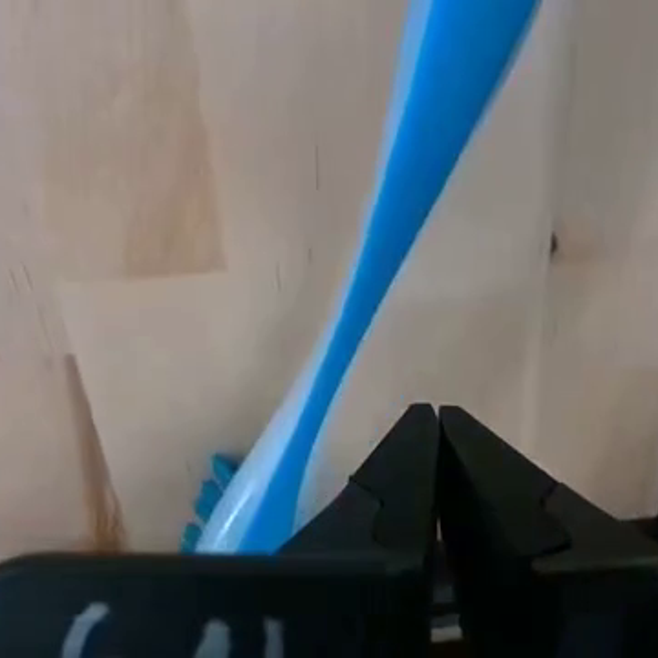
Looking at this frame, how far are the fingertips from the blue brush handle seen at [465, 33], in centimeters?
approx 7.1 centimeters
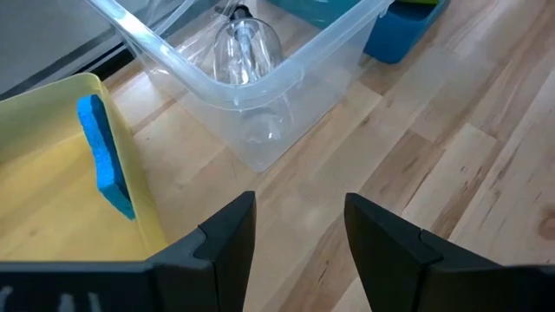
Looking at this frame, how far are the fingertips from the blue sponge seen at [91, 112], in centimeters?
approx 22.2 centimeters
